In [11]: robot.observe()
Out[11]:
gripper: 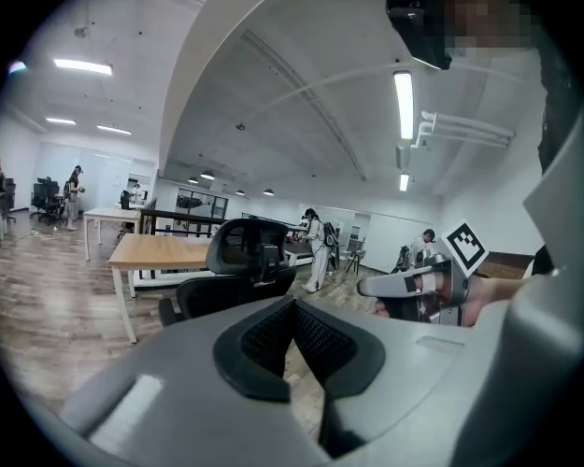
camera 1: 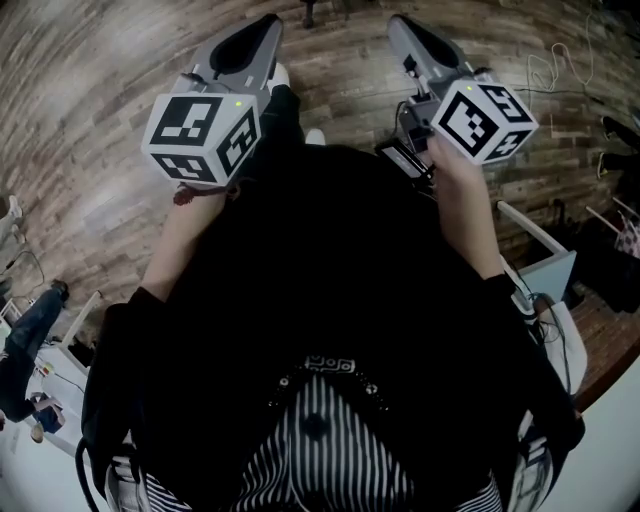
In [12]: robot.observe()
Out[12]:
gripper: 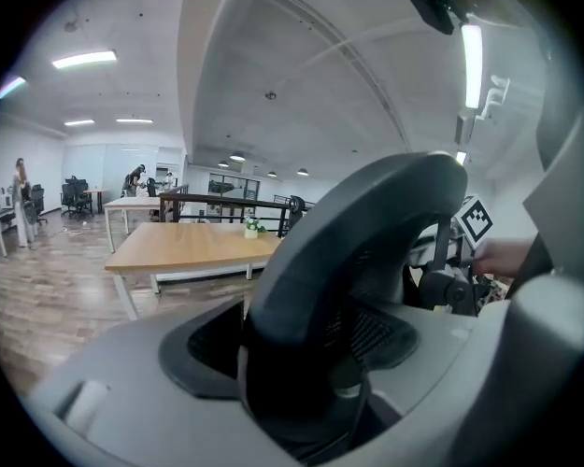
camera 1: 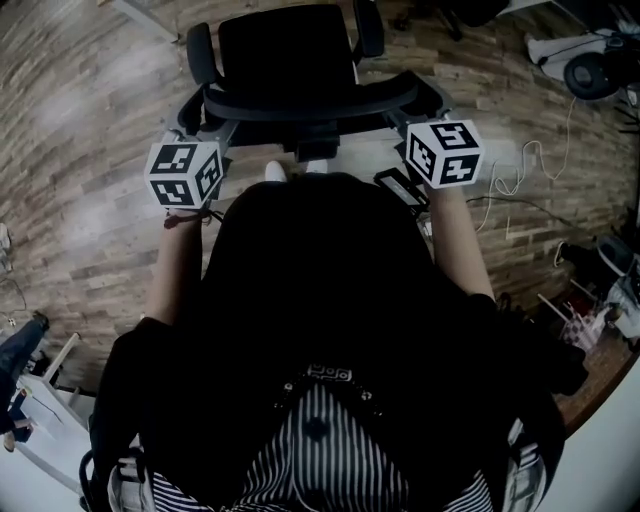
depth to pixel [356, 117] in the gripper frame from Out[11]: 219 centimeters
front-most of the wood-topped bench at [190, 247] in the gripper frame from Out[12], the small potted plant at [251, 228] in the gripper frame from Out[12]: the wood-topped bench
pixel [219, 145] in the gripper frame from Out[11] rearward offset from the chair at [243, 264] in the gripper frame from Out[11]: 375 centimeters
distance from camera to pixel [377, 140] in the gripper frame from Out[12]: 362 centimeters
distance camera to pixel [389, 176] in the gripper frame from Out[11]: 416 centimeters
